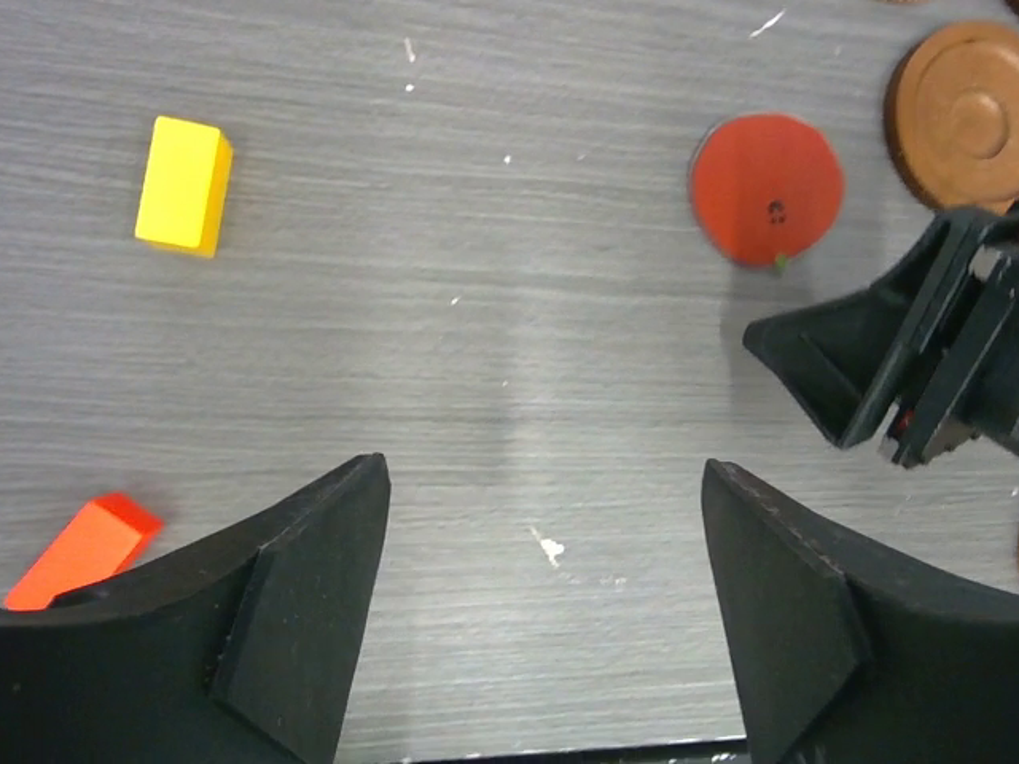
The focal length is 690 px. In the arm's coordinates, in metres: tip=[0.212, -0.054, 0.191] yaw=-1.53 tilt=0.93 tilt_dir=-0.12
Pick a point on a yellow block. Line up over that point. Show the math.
Yellow block: pixel (187, 171)
Spot straight below the gripper: (464, 438)
Error right in the picture ~ -0.117 m
Error up in the picture ~ 0.111 m
Picture right, in the arm's axes = (cos(yaw), sin(yaw)) = (cos(-1.53), sin(-1.53)) = (0.041, -0.999)
Picture up, in the arm's axes = (-sin(yaw), cos(yaw)) = (0.999, 0.041)
Move = error right * picture right + error up * picture up = -0.117 * (0.041, -0.999) + 0.111 * (0.999, 0.041) = (0.106, 0.121) m
New position = tip + move = (0.212, -0.054) + (0.106, 0.121) = (0.318, 0.067) m
Length of the move = sqrt(0.106**2 + 0.121**2) = 0.161 m
Already lined up (within 0.02 m)? 0.161 >= 0.02, so no
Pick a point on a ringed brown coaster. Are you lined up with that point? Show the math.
Ringed brown coaster: pixel (975, 118)
Spot straight below the gripper: (464, 438)
Error right in the picture ~ 0.278 m
Error up in the picture ~ 0.175 m
Picture right, in the arm's axes = (cos(yaw), sin(yaw)) = (cos(-1.53), sin(-1.53)) = (0.041, -0.999)
Picture up, in the arm's axes = (-sin(yaw), cos(yaw)) = (0.999, 0.041)
Move = error right * picture right + error up * picture up = 0.278 * (0.041, -0.999) + 0.175 * (0.999, 0.041) = (0.186, -0.271) m
New position = tip + move = (0.212, -0.054) + (0.186, -0.271) = (0.398, -0.325) m
Length of the move = sqrt(0.186**2 + (-0.271)**2) = 0.329 m
Lined up (within 0.02 m)? 0.329 >= 0.02, so no
